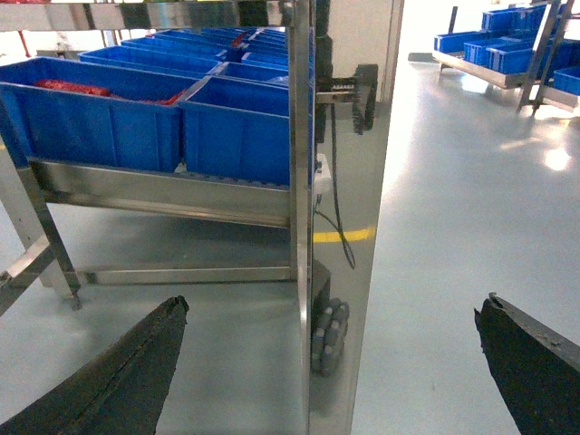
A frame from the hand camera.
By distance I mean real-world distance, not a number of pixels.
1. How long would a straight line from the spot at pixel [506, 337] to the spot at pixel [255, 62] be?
172.5 centimeters
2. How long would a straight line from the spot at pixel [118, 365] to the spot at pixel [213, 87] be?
110.9 centimeters
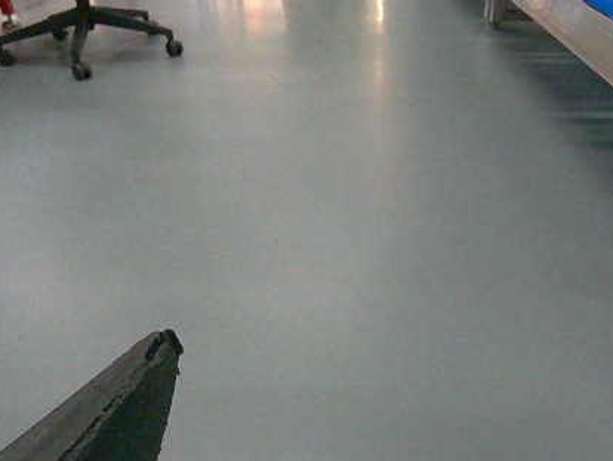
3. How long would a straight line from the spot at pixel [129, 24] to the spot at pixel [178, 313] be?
162.0 centimeters
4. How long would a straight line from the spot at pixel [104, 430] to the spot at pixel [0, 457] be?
1.2 centimeters
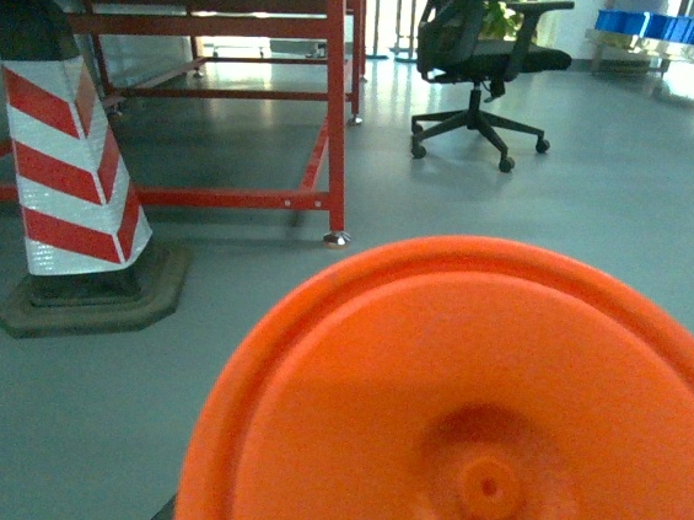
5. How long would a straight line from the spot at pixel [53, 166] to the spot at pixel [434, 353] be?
110.0 centimeters
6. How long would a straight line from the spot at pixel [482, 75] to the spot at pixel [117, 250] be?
151.1 centimeters
